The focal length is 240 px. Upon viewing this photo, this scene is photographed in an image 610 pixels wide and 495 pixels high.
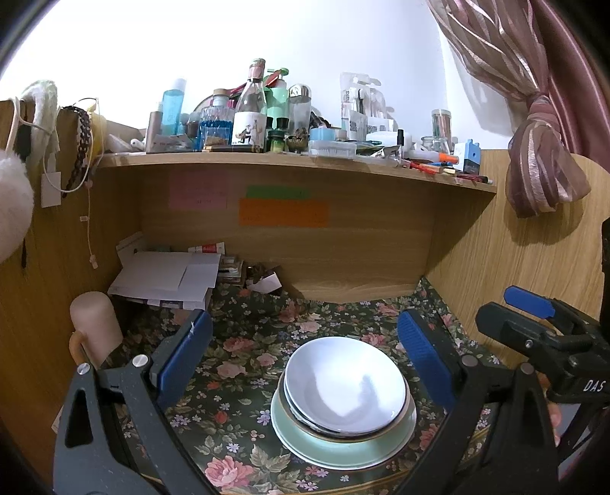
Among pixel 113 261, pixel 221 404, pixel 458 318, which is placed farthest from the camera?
pixel 458 318

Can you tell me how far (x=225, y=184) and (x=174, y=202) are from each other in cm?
13.4

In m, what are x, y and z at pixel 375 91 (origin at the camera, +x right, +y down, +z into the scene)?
(0.165, -0.362, 0.443)

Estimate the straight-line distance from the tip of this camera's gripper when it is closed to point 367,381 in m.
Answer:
0.220

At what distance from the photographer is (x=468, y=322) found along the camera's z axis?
1.423 ft

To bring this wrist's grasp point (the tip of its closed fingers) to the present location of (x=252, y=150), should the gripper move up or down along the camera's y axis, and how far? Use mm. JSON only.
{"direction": "up", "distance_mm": 166}

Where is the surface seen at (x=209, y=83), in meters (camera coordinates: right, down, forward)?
(-0.231, -0.390, 0.429)

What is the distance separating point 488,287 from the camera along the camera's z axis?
38.6 centimetres

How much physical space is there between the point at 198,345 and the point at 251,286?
411 mm

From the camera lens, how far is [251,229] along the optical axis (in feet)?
1.757

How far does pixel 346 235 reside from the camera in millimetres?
573

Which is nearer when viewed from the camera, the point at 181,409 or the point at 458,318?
the point at 181,409

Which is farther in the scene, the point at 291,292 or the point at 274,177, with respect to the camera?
the point at 291,292

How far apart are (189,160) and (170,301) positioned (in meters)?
0.227

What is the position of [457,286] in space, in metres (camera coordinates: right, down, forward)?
(0.379, 0.101, 0.490)

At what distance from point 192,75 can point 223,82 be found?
0.091 meters

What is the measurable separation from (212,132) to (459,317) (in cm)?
64.5

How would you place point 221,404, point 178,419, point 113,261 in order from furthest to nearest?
point 113,261
point 221,404
point 178,419

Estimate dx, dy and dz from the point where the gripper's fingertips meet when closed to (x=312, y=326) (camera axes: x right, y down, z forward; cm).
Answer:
(1.5, 14.1, 36.0)

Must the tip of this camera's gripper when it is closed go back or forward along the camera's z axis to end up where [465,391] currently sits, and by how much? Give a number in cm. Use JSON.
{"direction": "back", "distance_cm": 8.1}

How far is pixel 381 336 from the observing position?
0.466m

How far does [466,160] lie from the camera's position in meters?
0.396

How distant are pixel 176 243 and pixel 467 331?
736 millimetres

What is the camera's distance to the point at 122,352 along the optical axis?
0.256 metres

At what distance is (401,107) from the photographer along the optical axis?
0.511 meters

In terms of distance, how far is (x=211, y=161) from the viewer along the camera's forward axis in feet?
0.928

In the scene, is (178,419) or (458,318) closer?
(178,419)
